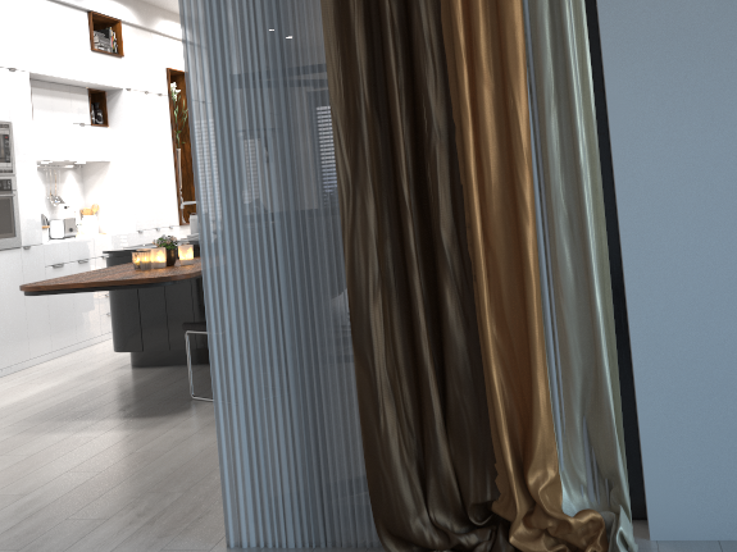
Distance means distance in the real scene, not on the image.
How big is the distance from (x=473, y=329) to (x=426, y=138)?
0.62 metres

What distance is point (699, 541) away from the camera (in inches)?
145

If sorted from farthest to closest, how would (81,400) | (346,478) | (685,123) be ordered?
(81,400), (346,478), (685,123)

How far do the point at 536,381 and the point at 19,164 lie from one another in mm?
6407

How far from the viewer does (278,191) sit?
3816 millimetres

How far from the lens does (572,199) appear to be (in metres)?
3.59

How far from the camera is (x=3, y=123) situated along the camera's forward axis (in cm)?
865

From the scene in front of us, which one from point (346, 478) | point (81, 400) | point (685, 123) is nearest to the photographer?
point (685, 123)

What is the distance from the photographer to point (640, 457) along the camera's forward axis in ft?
12.8

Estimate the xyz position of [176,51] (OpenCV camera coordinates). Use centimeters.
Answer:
(-218, -254, 1262)

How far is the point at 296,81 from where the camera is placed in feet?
12.3

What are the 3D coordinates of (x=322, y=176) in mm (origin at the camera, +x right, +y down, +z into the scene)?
(-153, -331, 3759)

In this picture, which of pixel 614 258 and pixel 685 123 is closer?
pixel 685 123

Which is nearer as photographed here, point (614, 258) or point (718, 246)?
point (718, 246)

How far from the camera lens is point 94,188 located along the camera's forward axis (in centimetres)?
1124

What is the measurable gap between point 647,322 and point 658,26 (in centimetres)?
92

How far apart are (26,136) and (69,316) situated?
1628 millimetres

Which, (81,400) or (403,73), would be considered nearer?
(403,73)

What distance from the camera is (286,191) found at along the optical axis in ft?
12.5

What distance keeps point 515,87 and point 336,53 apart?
1.88 ft

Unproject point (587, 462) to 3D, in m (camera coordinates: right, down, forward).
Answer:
(0.67, 0.57, 3.67)

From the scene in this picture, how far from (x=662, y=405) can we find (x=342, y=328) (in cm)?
102

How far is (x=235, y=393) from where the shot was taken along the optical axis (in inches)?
153
